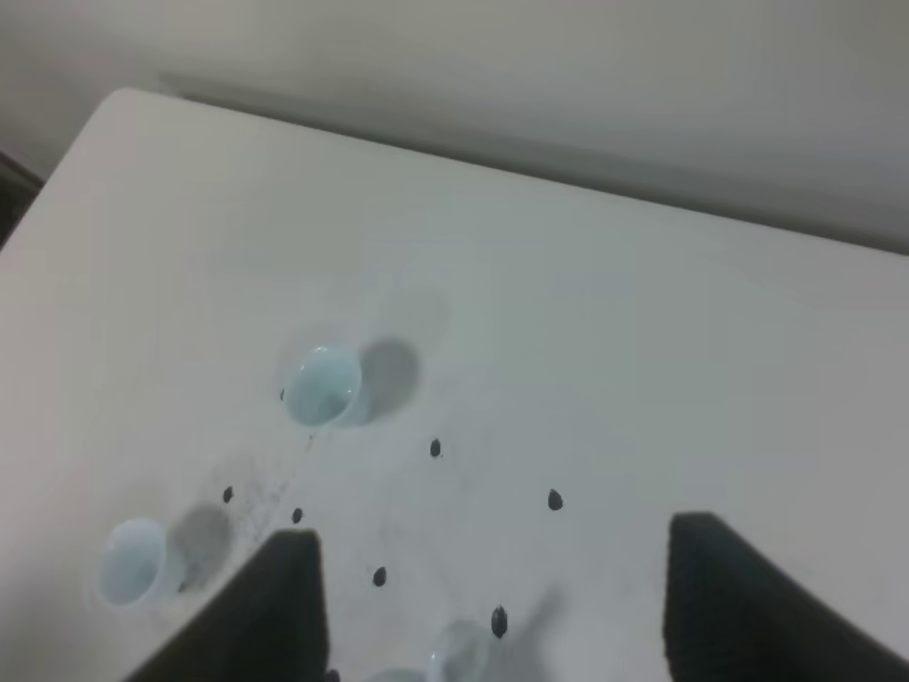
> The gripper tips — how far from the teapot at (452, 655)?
38.1 centimetres
